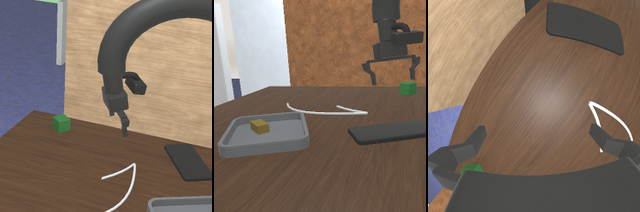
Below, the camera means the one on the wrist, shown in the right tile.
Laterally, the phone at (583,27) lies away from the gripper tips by 3.0in right.
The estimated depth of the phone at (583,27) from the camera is 4.7in.
